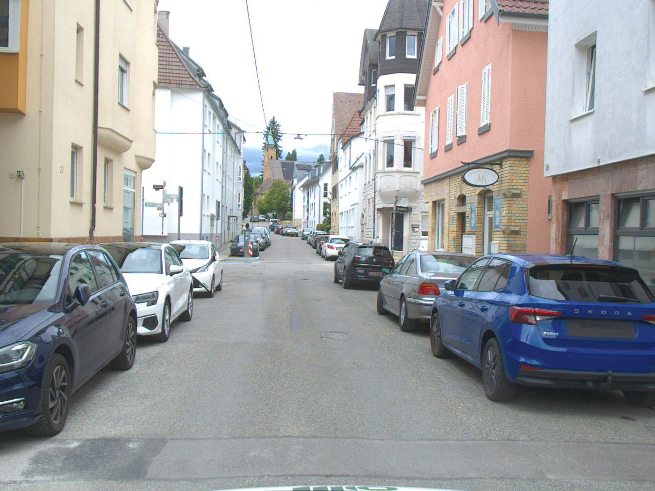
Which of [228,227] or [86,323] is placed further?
[228,227]

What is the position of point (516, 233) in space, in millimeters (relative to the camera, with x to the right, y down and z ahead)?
(5028, -317, 17689)

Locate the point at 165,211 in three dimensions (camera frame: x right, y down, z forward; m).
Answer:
(-9.93, -1.97, 40.26)

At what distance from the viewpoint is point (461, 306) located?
8.43 m

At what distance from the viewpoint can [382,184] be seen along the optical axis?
1595 inches

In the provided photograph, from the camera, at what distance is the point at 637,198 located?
459 inches

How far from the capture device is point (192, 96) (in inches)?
1604

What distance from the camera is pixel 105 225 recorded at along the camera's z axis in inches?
779

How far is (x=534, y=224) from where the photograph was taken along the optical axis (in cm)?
1779

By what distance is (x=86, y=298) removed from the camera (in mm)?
5742

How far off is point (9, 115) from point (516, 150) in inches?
498

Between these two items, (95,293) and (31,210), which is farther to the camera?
(31,210)

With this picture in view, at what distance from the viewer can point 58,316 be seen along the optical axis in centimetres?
532

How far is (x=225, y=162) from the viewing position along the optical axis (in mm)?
58478

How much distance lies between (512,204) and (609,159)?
18.7ft

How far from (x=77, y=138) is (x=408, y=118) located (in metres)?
25.9

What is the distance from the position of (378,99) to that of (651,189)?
3169cm

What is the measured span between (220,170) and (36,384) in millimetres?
49657

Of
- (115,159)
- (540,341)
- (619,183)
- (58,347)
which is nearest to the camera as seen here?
(58,347)

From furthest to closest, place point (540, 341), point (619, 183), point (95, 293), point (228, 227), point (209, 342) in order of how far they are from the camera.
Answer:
point (228, 227)
point (619, 183)
point (209, 342)
point (95, 293)
point (540, 341)

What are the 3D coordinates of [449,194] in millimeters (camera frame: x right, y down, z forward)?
(4442, -1776, 24168)

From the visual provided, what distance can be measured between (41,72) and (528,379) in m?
13.4

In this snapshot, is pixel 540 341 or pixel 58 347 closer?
pixel 58 347
